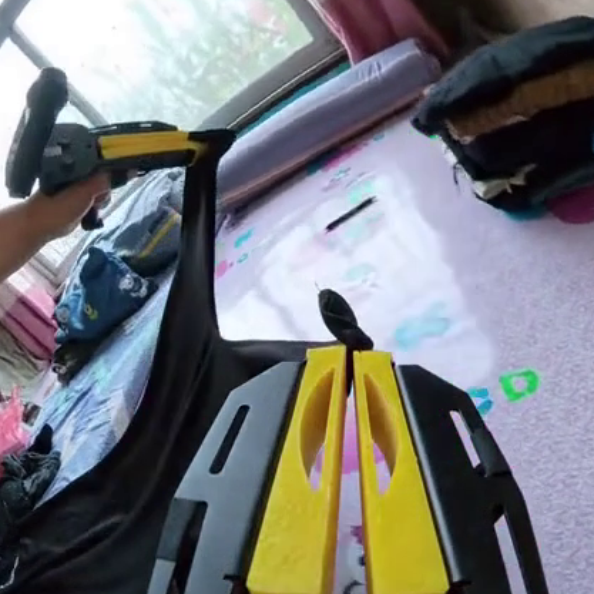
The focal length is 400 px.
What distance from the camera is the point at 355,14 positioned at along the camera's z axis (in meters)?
1.468

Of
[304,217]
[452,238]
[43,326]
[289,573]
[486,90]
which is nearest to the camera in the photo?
[289,573]

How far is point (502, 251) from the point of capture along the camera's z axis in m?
0.639

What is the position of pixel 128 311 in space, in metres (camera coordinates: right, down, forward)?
(-0.679, 0.044, 1.553)

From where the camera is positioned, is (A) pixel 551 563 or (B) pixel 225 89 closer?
(A) pixel 551 563

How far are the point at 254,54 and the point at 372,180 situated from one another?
131.1cm

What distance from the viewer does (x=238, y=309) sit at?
1.115 metres

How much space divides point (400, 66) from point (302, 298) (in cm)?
104.1

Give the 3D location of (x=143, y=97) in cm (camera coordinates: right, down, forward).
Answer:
(-88.9, -114.7, 209.9)

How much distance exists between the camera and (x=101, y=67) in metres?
1.984

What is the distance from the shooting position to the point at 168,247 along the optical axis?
166.1 centimetres

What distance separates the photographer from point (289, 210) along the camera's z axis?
142.0 cm

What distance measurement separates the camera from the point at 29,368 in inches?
103.18

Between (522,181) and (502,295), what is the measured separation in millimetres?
223

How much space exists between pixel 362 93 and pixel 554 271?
117.8cm

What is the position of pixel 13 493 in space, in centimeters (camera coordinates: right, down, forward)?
(-96.1, 60.2, 104.6)

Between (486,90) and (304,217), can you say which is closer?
(486,90)

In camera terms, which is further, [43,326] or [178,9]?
[43,326]

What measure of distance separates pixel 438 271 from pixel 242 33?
6.131 feet

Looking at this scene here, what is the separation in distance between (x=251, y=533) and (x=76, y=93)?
2686 millimetres

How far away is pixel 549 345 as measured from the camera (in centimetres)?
46.1

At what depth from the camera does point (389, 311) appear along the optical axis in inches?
28.09

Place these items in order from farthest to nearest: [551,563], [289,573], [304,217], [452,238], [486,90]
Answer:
[304,217], [452,238], [486,90], [551,563], [289,573]
